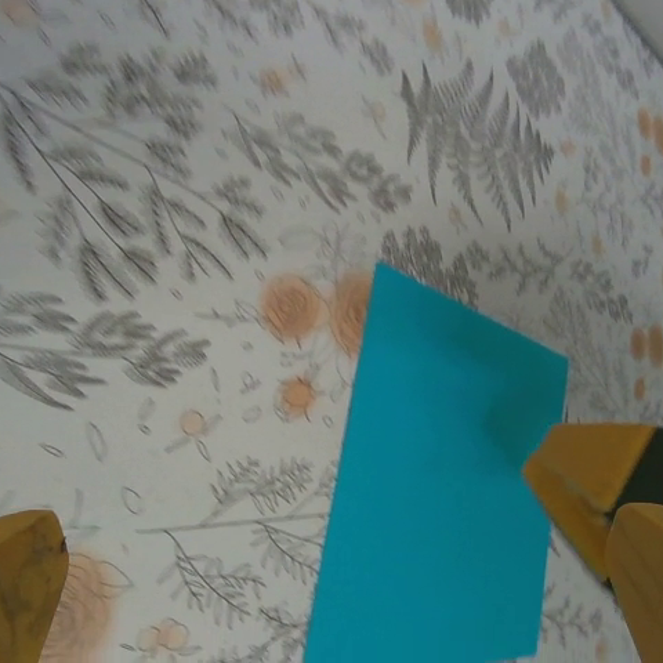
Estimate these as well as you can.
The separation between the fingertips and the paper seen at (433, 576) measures nine inches.
